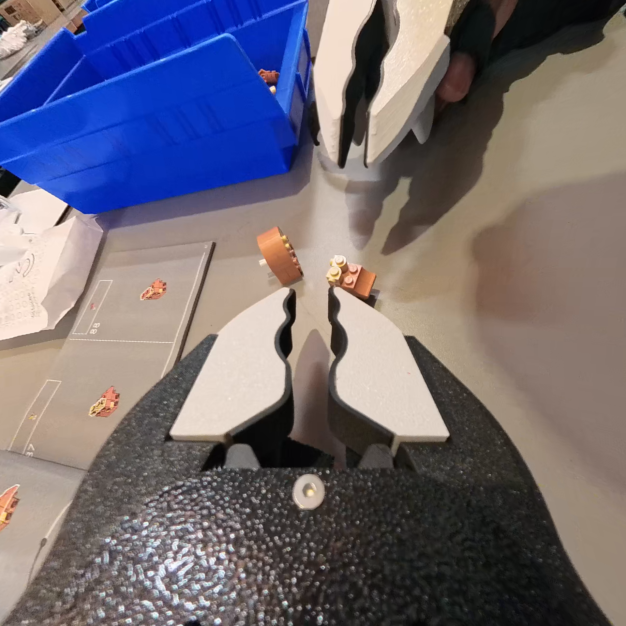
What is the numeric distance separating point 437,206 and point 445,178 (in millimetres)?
28

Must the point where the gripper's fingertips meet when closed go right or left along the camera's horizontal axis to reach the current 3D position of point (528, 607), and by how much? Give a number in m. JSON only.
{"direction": "right", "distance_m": 0.031}

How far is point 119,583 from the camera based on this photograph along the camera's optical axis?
0.127 ft

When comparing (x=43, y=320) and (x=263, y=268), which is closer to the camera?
(x=263, y=268)

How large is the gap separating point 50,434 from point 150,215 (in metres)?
0.21

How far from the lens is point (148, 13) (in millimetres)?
292

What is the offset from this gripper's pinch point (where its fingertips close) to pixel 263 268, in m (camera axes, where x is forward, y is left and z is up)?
(0.065, 0.038, 0.025)

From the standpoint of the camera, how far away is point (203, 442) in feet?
0.20

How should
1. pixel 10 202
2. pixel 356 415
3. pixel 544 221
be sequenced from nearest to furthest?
pixel 356 415 < pixel 544 221 < pixel 10 202

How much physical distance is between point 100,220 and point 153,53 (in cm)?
21.7

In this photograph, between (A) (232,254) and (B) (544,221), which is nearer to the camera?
(B) (544,221)

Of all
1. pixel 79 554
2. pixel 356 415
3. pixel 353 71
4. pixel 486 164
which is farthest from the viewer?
pixel 486 164

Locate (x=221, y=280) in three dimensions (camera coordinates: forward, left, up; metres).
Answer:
(0.215, 0.075, 0.027)

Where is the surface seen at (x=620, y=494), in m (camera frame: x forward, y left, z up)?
(0.105, -0.123, -0.072)

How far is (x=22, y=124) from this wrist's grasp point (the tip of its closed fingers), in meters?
0.28

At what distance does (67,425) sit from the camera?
0.19 metres

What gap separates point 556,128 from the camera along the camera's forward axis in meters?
0.18

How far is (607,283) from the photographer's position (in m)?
0.14

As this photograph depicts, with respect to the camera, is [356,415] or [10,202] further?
[10,202]

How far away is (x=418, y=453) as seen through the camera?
59mm

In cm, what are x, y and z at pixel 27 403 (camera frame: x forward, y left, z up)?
(21.7, 23.5, -7.5)

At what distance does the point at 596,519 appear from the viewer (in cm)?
10.4

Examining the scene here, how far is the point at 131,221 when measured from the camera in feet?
0.94

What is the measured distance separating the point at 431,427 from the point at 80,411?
9.52 inches

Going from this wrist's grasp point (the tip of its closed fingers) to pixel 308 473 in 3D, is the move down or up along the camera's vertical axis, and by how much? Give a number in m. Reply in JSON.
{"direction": "down", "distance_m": 0.043}

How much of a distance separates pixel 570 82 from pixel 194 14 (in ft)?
1.22

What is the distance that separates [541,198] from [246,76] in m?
0.20
